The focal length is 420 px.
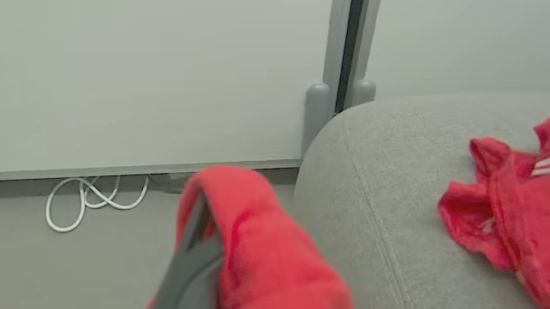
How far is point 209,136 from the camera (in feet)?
2.508

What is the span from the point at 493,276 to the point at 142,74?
1.903 feet

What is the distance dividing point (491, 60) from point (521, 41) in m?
0.053

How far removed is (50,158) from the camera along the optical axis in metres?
0.747

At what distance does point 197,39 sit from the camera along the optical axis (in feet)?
2.157

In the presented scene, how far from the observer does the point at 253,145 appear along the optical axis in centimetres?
79.2

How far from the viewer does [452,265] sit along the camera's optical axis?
0.276m

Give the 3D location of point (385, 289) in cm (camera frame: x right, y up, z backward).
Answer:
(7.3, -9.1, -28.5)

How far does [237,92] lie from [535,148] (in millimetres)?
463

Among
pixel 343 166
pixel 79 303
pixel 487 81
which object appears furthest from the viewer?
pixel 487 81

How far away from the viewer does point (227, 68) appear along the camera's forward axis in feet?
2.272

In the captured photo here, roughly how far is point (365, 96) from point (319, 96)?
0.086 metres

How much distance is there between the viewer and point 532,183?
0.921 ft

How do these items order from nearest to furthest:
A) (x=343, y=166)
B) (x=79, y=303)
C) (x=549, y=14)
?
(x=343, y=166) < (x=79, y=303) < (x=549, y=14)

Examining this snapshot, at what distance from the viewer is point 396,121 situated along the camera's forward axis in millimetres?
428

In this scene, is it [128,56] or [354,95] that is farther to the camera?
[354,95]

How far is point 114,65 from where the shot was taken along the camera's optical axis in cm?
66.1

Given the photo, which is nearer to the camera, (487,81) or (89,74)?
(89,74)

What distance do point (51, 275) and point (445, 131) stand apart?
2.068ft

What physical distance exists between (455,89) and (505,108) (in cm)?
36.1

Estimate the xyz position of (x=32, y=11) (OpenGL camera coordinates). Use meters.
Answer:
(-0.360, 0.214, -0.595)

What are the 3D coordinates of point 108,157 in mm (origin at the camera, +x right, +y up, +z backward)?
(-313, -6, -762)

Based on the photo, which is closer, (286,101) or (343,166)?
(343,166)
